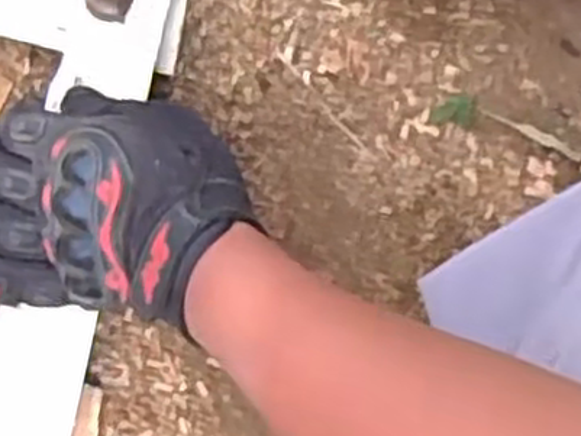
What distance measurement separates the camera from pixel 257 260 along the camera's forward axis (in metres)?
0.42

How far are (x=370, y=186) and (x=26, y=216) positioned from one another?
0.609 ft

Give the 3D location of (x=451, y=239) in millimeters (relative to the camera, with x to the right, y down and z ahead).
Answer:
(82, 10, 553)

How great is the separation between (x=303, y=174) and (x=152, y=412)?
0.15 metres

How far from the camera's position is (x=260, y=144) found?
1.873 ft

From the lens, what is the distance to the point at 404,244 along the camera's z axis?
55.6cm

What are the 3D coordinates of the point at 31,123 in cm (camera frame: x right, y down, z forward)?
(-13.1, -4.7, 50.4)

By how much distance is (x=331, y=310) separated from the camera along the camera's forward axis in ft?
1.29

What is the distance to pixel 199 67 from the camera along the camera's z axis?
0.57 m

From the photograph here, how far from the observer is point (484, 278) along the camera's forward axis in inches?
19.72

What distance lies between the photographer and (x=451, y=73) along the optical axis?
1.832 feet

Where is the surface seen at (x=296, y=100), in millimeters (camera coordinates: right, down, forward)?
(3, -65, 569)

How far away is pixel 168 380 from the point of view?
0.55 metres

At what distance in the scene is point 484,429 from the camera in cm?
34.3
